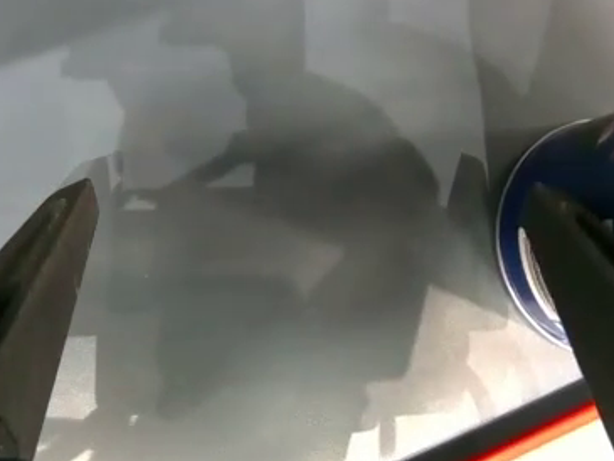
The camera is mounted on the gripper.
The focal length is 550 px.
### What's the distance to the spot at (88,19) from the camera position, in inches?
5.2 in.

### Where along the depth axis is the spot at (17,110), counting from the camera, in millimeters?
128 mm.

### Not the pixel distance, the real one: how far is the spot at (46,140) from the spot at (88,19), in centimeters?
3.2 cm.

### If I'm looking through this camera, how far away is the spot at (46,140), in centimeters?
12.8 cm.

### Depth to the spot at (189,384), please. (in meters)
0.137 m.

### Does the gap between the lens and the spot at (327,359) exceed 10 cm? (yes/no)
Yes.

